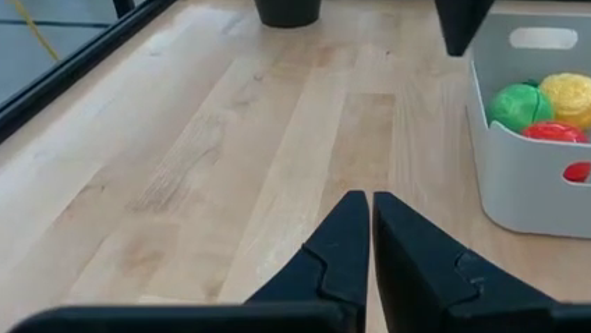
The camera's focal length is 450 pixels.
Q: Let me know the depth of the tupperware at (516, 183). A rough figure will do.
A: 26 cm.
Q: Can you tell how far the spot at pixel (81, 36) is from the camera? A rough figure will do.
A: 276 cm.
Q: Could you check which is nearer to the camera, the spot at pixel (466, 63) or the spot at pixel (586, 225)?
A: The spot at pixel (586, 225).
